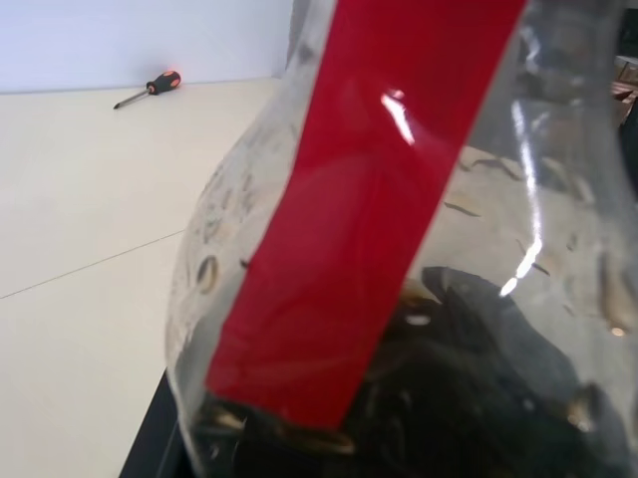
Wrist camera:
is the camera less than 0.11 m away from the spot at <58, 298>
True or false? False.
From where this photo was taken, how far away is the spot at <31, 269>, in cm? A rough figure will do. 28 cm or so.
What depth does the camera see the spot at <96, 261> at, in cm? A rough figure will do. Somewhere near 30 cm.
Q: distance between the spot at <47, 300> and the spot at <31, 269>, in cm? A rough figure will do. The distance is about 4 cm.
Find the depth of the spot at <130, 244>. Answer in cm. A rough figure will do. Approximately 32 cm.
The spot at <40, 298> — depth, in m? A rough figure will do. Its depth is about 0.26 m.
